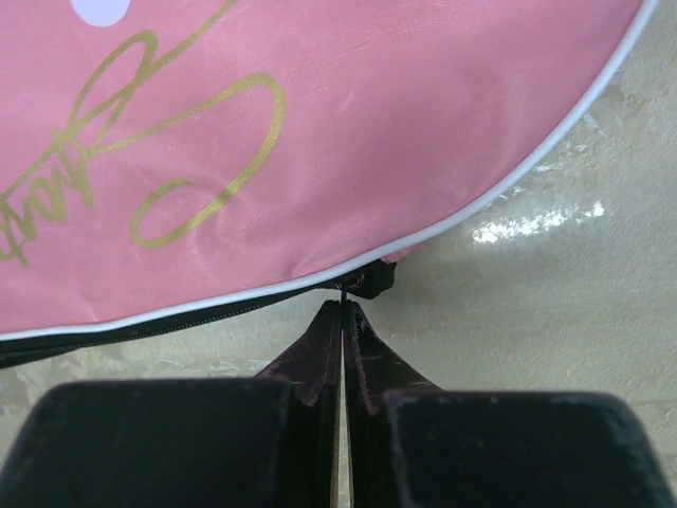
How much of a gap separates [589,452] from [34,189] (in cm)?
20.0

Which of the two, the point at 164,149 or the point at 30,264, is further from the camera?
the point at 30,264

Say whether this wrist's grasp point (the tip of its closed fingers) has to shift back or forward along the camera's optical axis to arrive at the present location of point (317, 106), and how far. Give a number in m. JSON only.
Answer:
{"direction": "back", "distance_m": 0.020}

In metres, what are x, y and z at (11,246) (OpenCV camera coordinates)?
(-0.138, -0.006, 0.168)

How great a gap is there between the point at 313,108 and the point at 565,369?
0.429 feet

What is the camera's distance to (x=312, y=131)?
13.1 cm

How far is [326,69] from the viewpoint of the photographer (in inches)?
4.98

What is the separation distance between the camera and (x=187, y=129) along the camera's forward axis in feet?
0.47

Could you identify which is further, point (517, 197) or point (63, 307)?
point (63, 307)

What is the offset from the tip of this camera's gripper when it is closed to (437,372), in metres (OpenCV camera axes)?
(0.037, 0.026, 0.015)

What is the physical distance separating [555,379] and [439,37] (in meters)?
0.13

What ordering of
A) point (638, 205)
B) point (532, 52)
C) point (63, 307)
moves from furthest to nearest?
1. point (63, 307)
2. point (638, 205)
3. point (532, 52)

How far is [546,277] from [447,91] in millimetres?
73

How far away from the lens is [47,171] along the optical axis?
0.532 ft

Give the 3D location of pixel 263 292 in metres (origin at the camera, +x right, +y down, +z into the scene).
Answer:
(-0.029, 0.011, 0.145)

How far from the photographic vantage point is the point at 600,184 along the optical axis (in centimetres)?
13.3

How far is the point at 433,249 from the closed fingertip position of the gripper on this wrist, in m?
0.04

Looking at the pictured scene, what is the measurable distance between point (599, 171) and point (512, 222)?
0.100ft

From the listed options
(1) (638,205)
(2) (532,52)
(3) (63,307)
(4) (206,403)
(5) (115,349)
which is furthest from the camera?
(5) (115,349)

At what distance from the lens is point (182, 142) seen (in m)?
0.14

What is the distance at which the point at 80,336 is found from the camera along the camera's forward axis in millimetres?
166

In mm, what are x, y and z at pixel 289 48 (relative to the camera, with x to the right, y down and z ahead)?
(-18, -65, 127)

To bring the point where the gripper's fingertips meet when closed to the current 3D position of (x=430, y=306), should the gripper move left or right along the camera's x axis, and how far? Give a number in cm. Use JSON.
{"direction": "right", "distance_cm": 3.3}

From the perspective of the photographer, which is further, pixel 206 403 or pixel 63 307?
pixel 63 307

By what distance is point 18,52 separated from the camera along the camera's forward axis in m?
0.15

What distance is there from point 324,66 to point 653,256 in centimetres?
12.4

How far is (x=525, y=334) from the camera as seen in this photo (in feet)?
0.51
